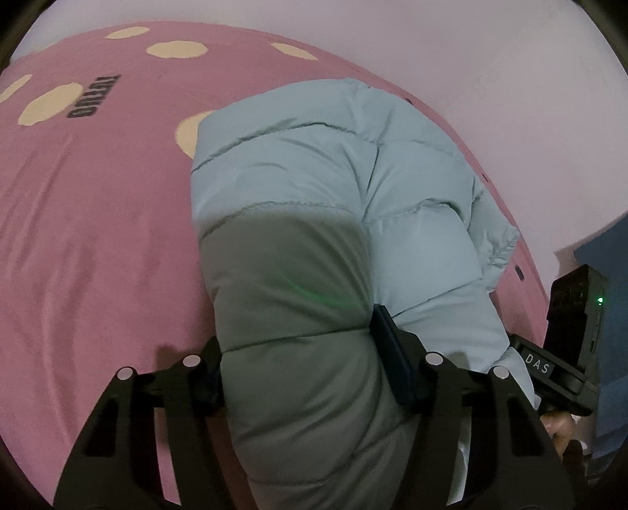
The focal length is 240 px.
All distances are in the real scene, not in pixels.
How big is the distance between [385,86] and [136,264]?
0.689 m

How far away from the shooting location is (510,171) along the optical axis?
62.4cm

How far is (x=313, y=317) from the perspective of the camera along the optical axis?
0.294 ft

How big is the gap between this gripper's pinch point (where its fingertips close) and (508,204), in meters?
0.878

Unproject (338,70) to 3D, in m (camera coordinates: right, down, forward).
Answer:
(0.050, -0.395, 0.408)

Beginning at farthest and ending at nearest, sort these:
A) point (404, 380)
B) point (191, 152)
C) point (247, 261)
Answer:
point (191, 152)
point (247, 261)
point (404, 380)

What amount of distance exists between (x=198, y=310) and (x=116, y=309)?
0.156 ft

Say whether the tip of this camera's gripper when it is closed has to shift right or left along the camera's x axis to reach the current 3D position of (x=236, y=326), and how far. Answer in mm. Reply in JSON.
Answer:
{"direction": "left", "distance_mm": 29}

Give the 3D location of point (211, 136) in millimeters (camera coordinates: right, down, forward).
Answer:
(-64, -72, 127)

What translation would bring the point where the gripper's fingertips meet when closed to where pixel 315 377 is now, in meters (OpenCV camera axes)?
(0.000, 0.008, -0.055)

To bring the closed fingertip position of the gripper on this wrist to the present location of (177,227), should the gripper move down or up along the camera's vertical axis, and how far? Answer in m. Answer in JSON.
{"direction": "up", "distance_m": 0.050}

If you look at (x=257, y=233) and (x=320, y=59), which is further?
(x=320, y=59)

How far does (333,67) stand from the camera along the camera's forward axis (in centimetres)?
40.0

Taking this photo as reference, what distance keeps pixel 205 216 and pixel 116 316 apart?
0.073m

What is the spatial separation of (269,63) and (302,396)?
0.408 meters

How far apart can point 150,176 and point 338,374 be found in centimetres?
16.6

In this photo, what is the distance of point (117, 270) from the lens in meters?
0.100

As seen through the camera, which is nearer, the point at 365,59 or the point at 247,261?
the point at 247,261

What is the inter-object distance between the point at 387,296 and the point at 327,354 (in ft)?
0.194

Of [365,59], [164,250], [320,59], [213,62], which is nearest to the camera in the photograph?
[164,250]

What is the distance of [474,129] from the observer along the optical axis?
0.740 m

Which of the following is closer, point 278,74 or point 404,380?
point 404,380

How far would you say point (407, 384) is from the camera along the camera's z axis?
6.7cm

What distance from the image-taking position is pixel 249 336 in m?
0.081

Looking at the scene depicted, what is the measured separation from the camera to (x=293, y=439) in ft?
0.201

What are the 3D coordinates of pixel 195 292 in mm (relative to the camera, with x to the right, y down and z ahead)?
(-64, 21, 117)

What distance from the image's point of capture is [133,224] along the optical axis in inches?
4.54
